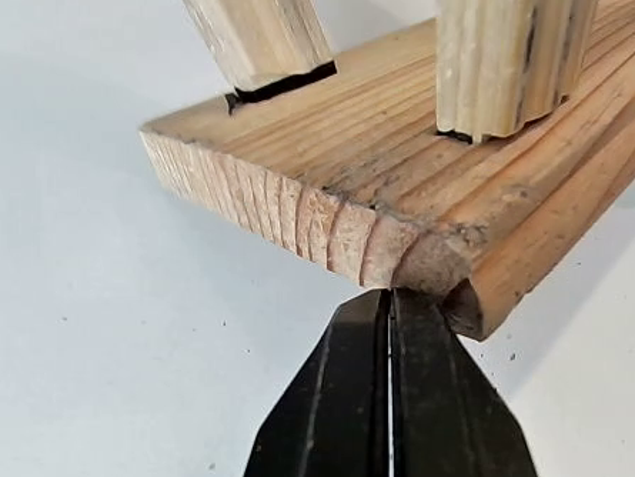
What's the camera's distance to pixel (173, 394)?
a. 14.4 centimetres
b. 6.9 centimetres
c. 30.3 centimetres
a. 14.4 centimetres
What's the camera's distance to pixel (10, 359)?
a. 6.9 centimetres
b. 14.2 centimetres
b. 14.2 centimetres
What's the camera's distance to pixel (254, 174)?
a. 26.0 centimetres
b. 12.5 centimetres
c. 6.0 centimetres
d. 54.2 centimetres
b. 12.5 centimetres
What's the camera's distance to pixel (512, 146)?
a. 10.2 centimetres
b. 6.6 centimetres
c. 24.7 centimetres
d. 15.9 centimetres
a. 10.2 centimetres
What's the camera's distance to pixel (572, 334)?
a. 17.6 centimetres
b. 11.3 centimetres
a. 17.6 centimetres
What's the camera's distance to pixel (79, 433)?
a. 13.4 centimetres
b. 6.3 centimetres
a. 13.4 centimetres
